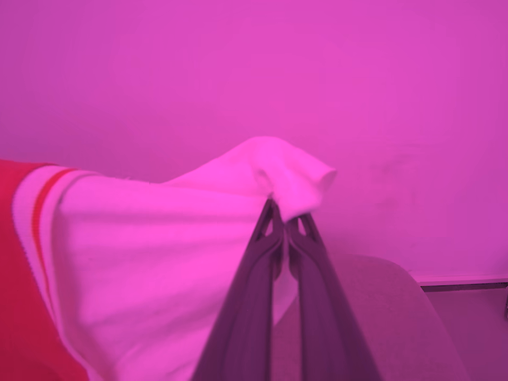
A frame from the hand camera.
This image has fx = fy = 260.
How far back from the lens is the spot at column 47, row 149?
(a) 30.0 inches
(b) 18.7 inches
b

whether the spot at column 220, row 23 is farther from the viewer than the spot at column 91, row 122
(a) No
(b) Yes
a

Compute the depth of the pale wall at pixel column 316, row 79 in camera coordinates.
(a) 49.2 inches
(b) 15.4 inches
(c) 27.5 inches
b

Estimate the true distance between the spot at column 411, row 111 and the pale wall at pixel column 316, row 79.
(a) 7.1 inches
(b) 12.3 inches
a

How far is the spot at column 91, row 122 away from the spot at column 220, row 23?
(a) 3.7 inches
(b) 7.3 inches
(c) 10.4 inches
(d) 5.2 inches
c

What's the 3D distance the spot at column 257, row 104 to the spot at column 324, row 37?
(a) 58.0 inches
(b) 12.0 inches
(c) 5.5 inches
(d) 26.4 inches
c

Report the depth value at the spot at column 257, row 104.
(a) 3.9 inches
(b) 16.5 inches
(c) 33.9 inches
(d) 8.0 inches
b

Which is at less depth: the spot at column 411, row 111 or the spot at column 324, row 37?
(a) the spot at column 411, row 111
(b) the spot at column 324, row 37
b

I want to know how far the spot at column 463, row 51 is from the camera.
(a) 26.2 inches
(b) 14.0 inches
b

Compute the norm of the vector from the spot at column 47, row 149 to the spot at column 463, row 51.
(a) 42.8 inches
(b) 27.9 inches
b

